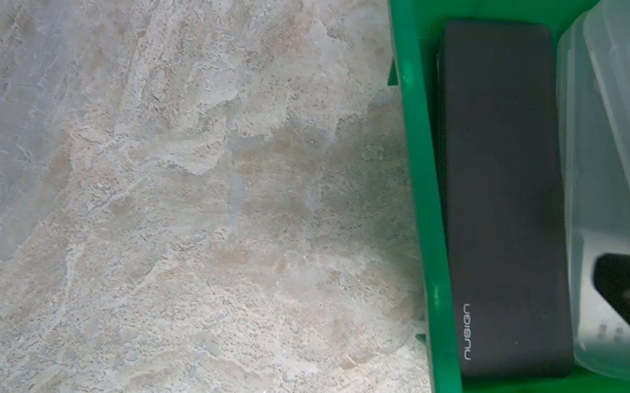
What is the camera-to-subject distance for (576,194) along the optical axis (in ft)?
0.605

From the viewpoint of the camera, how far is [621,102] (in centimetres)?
18.4

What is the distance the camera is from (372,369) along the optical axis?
7.70 inches

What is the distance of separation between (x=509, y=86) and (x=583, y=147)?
0.057 meters

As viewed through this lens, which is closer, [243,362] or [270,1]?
[243,362]

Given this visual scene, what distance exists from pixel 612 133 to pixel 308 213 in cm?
19.0

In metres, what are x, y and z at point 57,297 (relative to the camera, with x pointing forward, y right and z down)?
(0.222, -0.151, 0.057)

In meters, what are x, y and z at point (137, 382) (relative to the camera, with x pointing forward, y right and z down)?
(0.207, -0.101, 0.102)

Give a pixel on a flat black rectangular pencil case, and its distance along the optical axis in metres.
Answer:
[504,203], 0.183 metres

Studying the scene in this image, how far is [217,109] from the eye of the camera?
0.786 ft

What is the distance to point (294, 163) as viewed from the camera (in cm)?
22.7

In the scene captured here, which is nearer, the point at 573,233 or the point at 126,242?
the point at 573,233

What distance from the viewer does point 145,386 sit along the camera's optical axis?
0.206 meters

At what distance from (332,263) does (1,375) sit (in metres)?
0.198

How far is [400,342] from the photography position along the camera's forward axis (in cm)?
19.7

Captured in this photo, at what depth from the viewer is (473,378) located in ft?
0.538

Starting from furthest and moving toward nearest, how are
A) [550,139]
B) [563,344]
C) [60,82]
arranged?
[60,82], [550,139], [563,344]

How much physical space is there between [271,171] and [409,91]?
0.331ft
